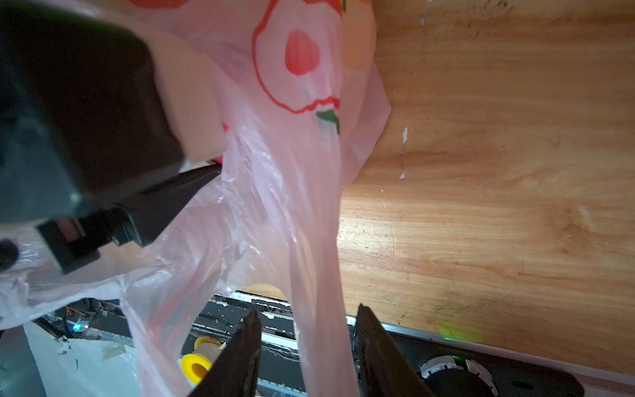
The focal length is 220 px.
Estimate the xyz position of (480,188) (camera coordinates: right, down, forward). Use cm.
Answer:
(14.4, -0.5, 18.8)

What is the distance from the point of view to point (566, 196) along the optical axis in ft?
0.571

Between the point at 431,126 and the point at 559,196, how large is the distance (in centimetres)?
11.0

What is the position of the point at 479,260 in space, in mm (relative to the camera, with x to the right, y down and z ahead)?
(152, 56, 200)

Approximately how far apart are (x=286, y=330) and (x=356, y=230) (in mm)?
153

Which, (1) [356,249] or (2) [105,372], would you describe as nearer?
(1) [356,249]

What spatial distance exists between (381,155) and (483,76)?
0.092 meters

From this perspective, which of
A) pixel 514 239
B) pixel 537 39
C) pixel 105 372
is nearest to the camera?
pixel 537 39

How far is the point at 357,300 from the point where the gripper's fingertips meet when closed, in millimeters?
165

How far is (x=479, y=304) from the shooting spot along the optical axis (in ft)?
0.687

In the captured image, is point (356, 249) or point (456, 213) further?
point (356, 249)

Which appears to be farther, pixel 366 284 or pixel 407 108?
pixel 366 284

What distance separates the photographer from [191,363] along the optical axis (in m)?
0.274

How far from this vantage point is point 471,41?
0.170 metres

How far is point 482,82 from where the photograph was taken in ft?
0.568

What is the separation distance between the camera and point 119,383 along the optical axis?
0.396 m

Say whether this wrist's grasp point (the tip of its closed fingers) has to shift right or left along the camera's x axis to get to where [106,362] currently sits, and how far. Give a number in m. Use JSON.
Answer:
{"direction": "left", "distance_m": 0.360}

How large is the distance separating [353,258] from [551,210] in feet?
0.546

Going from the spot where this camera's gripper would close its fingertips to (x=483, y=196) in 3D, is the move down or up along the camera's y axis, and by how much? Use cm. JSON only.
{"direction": "up", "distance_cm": 4.9}

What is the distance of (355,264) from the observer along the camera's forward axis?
0.763 ft

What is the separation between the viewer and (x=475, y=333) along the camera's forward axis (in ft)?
0.711

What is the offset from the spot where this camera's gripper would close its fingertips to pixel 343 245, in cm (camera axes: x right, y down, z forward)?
(3.3, -0.1, 13.6)

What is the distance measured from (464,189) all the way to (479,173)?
1.7cm

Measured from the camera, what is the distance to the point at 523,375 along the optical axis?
204mm

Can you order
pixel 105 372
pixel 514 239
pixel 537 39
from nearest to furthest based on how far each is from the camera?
pixel 537 39 → pixel 514 239 → pixel 105 372

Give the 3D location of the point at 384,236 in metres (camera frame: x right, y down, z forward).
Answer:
(0.072, 0.038, 0.218)

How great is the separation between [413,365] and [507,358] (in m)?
0.086
